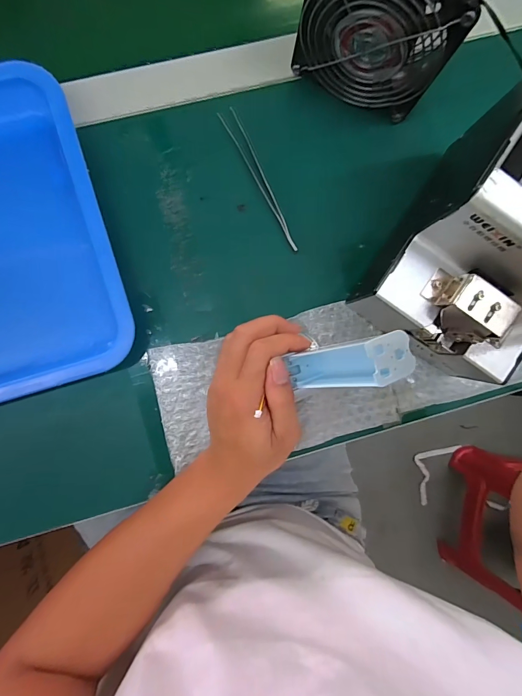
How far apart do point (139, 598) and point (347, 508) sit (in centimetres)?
30.9

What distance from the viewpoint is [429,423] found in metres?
1.155

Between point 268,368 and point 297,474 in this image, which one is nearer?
point 268,368

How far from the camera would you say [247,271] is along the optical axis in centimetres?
34.0

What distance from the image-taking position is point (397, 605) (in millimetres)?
276

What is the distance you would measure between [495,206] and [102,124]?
0.337 metres

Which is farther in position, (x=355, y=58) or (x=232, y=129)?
(x=232, y=129)

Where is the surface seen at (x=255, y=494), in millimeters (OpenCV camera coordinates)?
(-7, 190, 464)

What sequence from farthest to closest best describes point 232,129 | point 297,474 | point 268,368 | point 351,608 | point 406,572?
point 406,572 > point 297,474 > point 232,129 > point 351,608 > point 268,368

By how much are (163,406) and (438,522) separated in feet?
3.519

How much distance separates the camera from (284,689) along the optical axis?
22.4cm

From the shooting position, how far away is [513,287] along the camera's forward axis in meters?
0.261

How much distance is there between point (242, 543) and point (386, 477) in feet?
3.076

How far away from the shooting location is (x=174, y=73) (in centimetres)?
34.4

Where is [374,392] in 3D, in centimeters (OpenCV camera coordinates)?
(10.9, 4.3, 34.7)

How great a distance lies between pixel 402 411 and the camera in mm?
348

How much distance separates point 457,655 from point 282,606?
0.127 m

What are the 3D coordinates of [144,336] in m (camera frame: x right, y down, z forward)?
(-0.107, -0.010, 0.330)

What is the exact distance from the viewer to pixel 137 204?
33.3 cm

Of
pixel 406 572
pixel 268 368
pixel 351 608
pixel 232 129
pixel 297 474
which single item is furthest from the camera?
pixel 406 572

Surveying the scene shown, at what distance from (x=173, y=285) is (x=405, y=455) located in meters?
1.039

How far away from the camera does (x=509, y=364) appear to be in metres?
0.273

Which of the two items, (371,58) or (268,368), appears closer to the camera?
(268,368)
